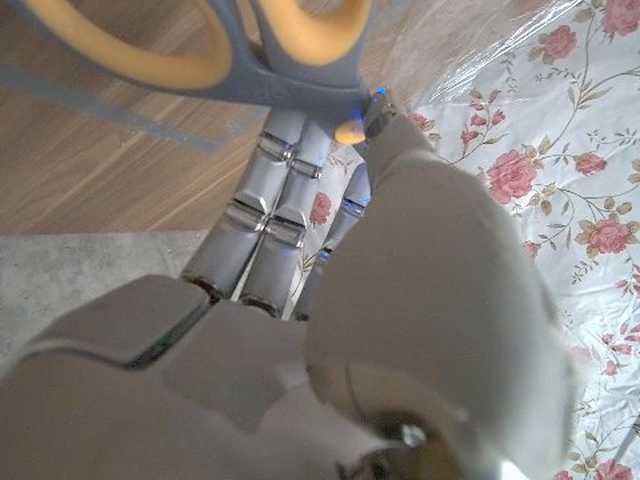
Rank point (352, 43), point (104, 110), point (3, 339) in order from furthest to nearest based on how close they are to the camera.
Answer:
point (3, 339), point (104, 110), point (352, 43)

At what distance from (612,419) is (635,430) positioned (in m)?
0.036

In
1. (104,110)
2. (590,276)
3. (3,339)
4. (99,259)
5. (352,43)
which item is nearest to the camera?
(352,43)

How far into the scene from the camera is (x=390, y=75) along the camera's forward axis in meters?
0.417

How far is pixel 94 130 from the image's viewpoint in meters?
0.274

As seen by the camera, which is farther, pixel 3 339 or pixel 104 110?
pixel 3 339

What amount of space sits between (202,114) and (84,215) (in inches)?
8.33

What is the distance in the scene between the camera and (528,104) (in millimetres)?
514

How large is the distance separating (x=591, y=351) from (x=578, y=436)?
15.8 cm

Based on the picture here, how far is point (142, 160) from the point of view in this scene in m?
0.344

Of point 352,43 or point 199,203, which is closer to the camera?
point 352,43

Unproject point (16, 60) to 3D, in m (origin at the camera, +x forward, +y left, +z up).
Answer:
(0.196, 0.186, 0.102)

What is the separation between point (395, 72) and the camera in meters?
0.416

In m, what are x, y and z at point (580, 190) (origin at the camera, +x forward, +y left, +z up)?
(0.502, -0.458, 0.081)

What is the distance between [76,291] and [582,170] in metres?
0.798

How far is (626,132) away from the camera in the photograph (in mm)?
476

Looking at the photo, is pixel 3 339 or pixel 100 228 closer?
pixel 3 339

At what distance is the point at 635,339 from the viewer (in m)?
0.479

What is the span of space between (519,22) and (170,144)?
1.757 ft

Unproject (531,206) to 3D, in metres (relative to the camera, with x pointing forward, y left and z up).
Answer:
(0.526, -0.387, 0.057)

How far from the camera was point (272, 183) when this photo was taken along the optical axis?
12.0 centimetres

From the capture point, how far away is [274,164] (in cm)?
12.0

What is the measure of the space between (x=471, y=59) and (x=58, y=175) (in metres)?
0.594
